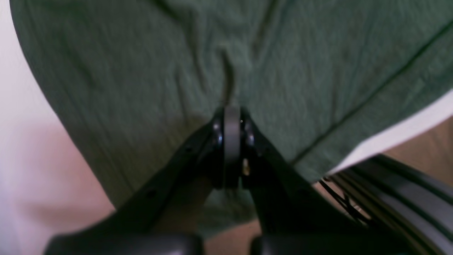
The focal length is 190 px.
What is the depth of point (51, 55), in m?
0.135
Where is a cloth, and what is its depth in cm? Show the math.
Location: (332, 66)
Opposite edges: (49, 103), (429, 103)
Size in pixels = 429 - 49 = 380 px
True size: about 28.3 cm
Depth = focal length * true size / size in pixels = 190 * 28.3 / 380 = 14.2 cm
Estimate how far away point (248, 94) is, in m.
0.144
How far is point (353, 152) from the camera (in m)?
0.154
